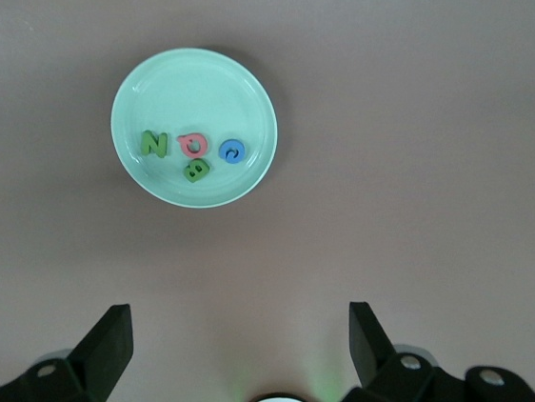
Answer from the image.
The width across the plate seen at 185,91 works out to 196 millimeters.
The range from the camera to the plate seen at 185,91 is 443 millimeters.
